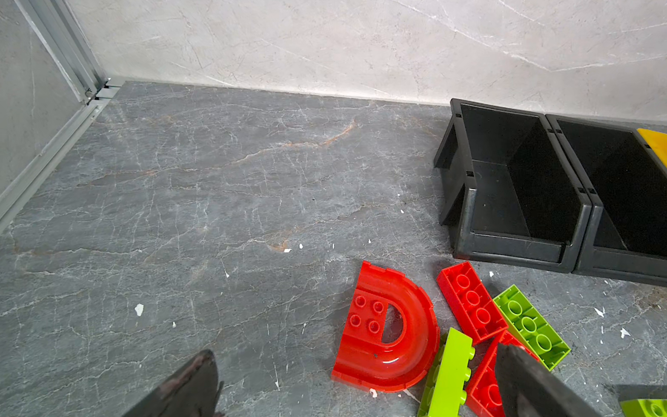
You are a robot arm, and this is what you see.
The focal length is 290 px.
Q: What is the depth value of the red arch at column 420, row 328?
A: 24.2cm.
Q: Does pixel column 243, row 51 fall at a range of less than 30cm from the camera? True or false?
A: False.
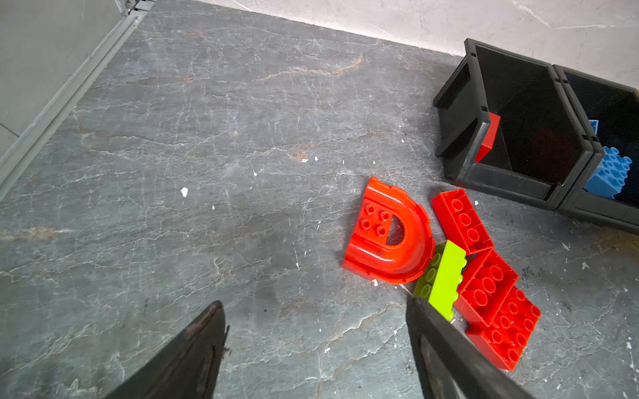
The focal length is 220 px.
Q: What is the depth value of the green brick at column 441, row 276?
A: 19.5cm.
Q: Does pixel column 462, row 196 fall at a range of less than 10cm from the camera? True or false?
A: False.
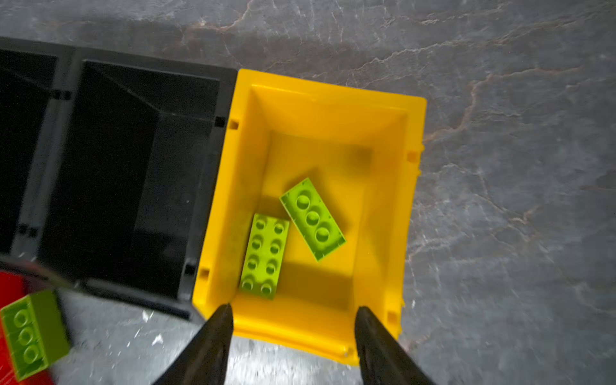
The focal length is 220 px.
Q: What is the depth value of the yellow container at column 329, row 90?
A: 13.5cm.
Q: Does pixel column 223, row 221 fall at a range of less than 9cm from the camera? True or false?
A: False.
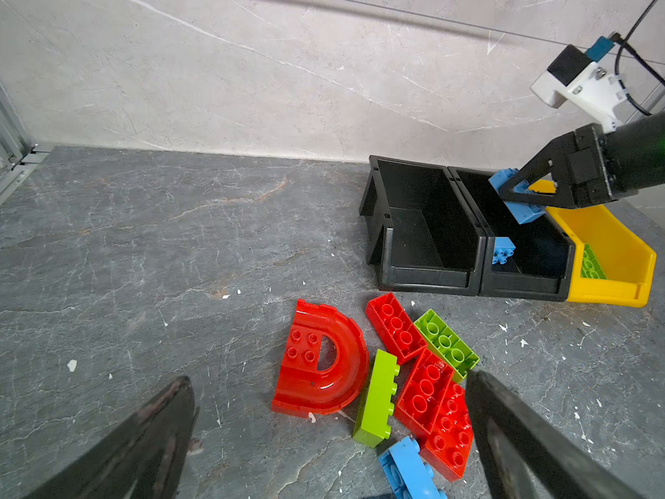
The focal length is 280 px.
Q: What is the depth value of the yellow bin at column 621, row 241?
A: 38.5cm.
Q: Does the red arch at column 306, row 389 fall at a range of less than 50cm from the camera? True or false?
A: True.
